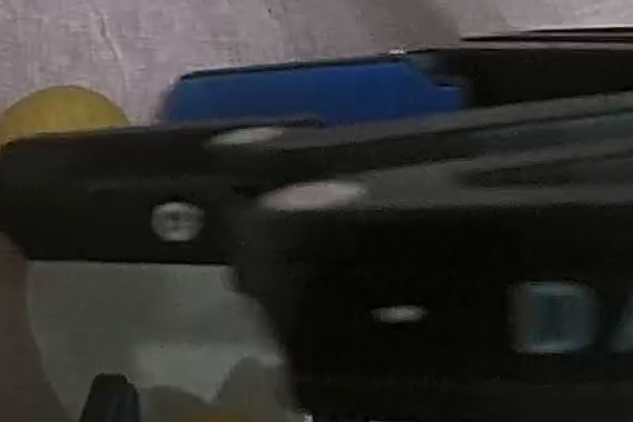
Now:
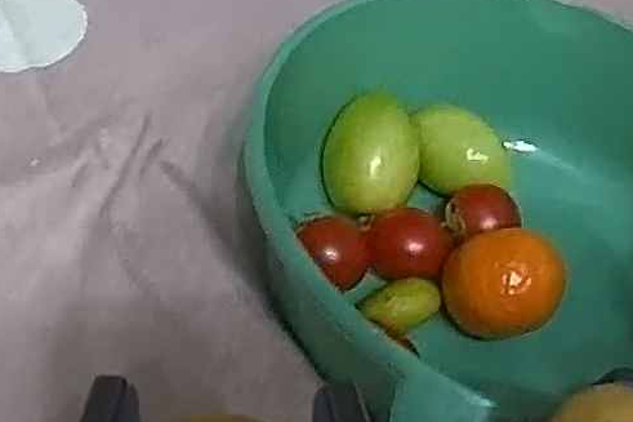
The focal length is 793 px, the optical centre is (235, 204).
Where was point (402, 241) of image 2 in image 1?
out of view
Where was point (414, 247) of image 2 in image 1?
out of view
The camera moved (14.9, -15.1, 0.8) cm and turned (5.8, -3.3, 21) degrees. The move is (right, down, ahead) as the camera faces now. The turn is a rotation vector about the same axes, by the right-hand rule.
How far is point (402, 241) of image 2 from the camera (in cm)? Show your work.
In image 1: out of view, so can't triangulate
Depth ≈ 28.9 cm
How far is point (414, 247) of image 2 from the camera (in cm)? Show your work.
In image 1: out of view, so can't triangulate
Depth ≈ 28.8 cm
